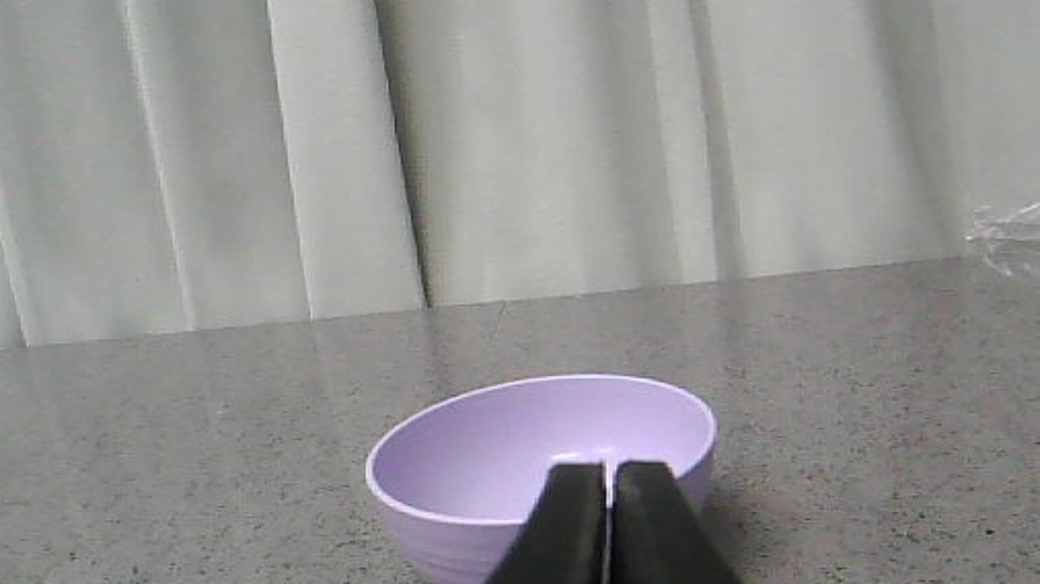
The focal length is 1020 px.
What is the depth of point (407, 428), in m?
0.42
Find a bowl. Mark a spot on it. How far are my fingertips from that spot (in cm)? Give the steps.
Where the fingertips would meet: pixel (612, 536), depth ≈ 12.0 cm
Bowl: pixel (496, 476), depth ≈ 43.8 cm
Ahead = object depth - fingertip depth = 43.8 - 12.0 = 31.8 cm
Right of the fingertips ≈ -4.9 cm
Down from the fingertips ≈ 5.3 cm
Straight-line distance = sqrt(ahead^2 + right^2 + down^2) = sqrt(31.8^2 + (-4.9)^2 + 5.3^2) = 32.6 cm
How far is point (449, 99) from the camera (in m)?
0.81
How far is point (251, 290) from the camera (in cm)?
82.9
